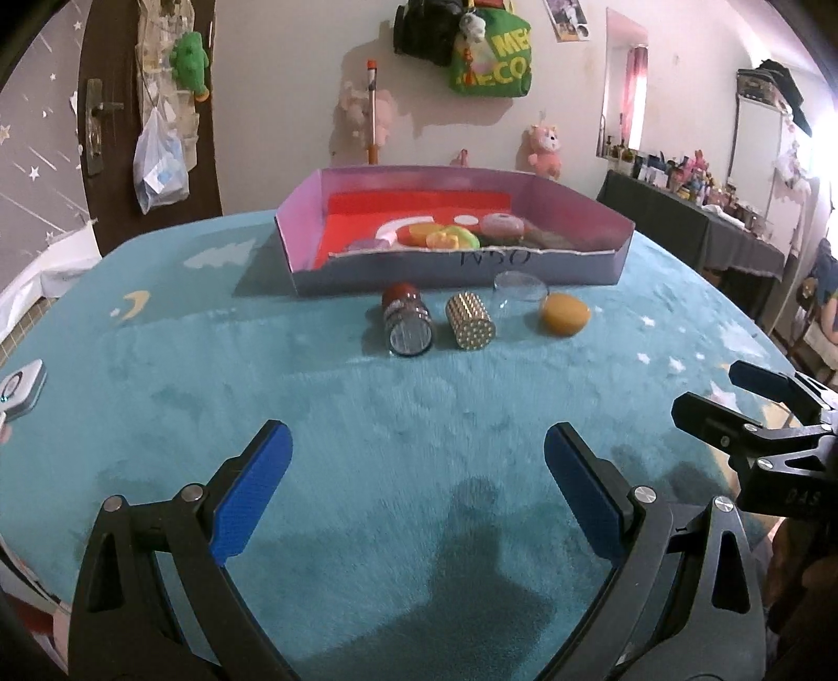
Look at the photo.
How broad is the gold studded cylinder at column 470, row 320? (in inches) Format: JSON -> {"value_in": 0.9}
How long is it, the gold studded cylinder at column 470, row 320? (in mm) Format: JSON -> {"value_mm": 38}
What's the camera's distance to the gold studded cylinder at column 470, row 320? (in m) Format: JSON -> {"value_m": 0.188}
